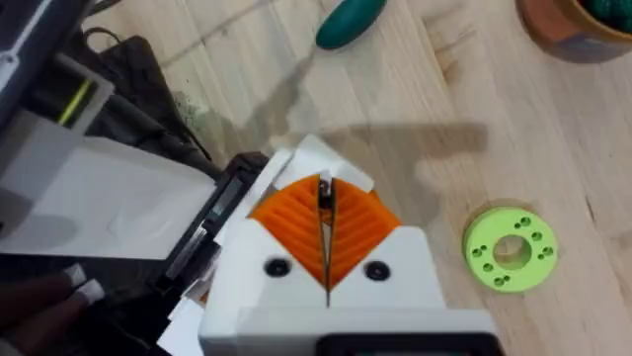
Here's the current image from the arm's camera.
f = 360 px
Q1. Less than 10 in between the lens and the spot seen at (324, 194)? True or false?
A1. True.

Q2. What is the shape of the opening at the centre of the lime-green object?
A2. Round

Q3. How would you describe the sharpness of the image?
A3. Somewhat soft and blurry

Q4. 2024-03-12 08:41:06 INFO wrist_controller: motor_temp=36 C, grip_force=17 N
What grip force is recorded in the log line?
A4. The recorded grip force is 17 N.

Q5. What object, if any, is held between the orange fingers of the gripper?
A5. No object is evident

Q6. Could you estimate how far the point at (435, 113) is from the camera?
A6. 15.3 in.

